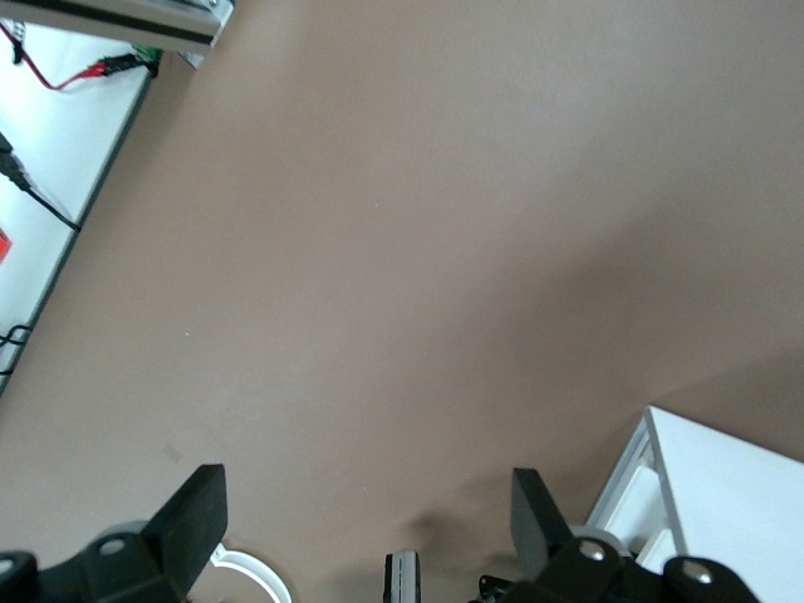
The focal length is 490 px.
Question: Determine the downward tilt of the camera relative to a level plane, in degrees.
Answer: 63°

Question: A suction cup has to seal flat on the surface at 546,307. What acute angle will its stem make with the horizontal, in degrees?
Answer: 90°

